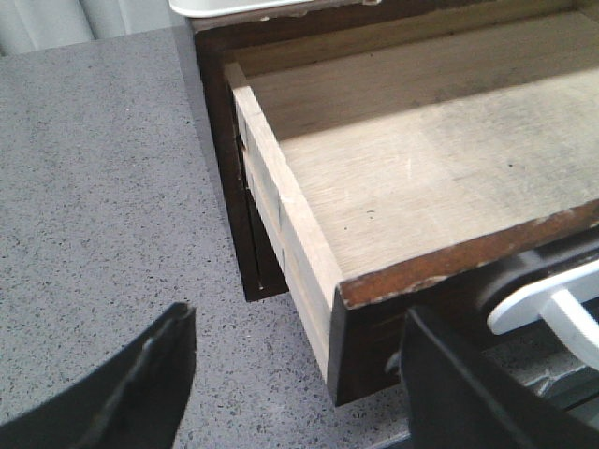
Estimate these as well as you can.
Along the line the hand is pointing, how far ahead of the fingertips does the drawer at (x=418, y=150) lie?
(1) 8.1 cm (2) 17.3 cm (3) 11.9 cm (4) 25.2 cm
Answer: (2)
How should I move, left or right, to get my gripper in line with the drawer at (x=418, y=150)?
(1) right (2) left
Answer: (1)
